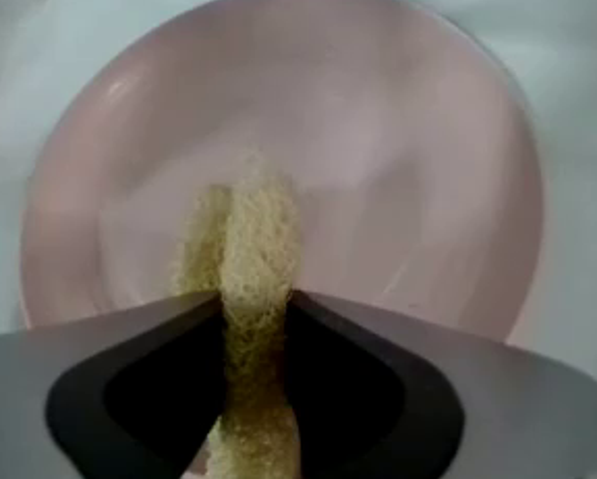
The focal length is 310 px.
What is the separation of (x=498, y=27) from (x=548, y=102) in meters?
0.04

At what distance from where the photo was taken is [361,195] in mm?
172

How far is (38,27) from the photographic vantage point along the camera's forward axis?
0.15 m

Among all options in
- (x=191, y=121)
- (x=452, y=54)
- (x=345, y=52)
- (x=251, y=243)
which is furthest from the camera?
(x=191, y=121)

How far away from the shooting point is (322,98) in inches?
6.73

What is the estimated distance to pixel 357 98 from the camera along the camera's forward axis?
0.17 meters

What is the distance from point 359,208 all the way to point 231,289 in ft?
0.31

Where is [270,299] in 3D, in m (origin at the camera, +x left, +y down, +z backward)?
(0.009, 0.020, -0.105)

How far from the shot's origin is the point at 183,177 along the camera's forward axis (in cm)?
18.5

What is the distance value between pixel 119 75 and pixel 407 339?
8.45 inches

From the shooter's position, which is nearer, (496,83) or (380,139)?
(496,83)

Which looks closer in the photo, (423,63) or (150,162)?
(423,63)

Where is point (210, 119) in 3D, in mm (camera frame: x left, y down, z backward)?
(56, -75, -183)

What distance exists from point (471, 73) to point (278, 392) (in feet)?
0.52

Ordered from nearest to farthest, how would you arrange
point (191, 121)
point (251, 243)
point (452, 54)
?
point (251, 243), point (452, 54), point (191, 121)

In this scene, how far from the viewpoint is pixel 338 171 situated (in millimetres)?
174

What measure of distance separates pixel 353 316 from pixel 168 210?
0.14m

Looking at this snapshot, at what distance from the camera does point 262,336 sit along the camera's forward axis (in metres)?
0.10

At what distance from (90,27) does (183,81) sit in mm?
101

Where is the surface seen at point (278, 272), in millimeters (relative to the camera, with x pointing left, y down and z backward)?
(6, 11, -106)

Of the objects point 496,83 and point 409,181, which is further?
point 409,181

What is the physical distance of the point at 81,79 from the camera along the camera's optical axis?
17.8 cm

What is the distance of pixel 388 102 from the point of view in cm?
15.8
